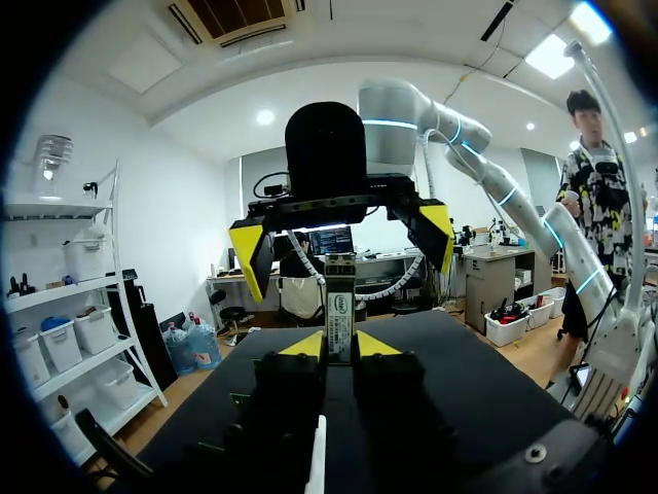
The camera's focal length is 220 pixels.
From the viewpoint of this photo, the module seen at (x=339, y=310) is 0.10 m away.
distance from the module seen at (x=339, y=310) to point (x=252, y=130) is roughly 2.87 m
Looking through the camera, point (x=501, y=309) is about 1.45 m away.
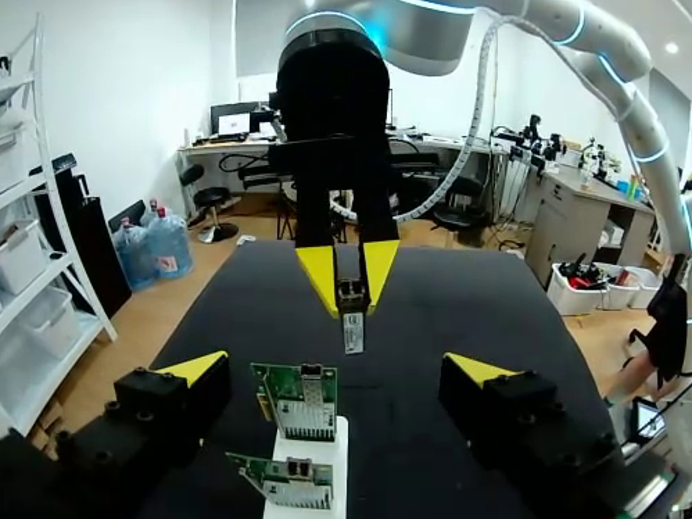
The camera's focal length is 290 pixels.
From the viewpoint of this photo, the optical module seen at (x=351, y=325) is 0.16 m away.
distance from point (x=487, y=222) to point (x=376, y=10) is roughly 2.53 m
Looking through the camera, point (x=376, y=10) is about 0.20 m away.
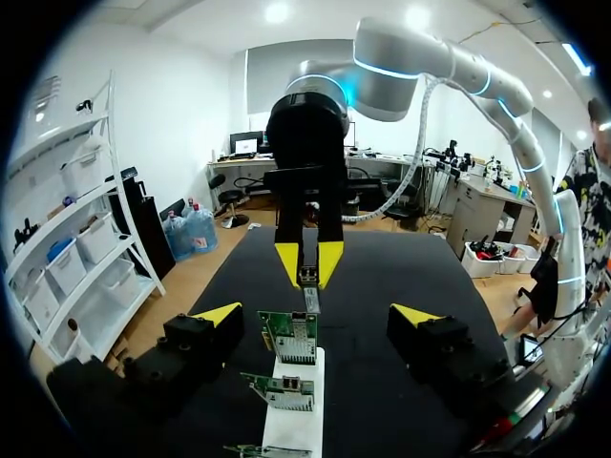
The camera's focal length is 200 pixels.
From the viewpoint of this photo, the module seen at (x=310, y=284) is 0.16 m away.
distance from the module seen at (x=310, y=284) to point (x=235, y=216) is roughly 2.49 m
Looking through the camera, point (x=387, y=238) is about 0.61 m away.
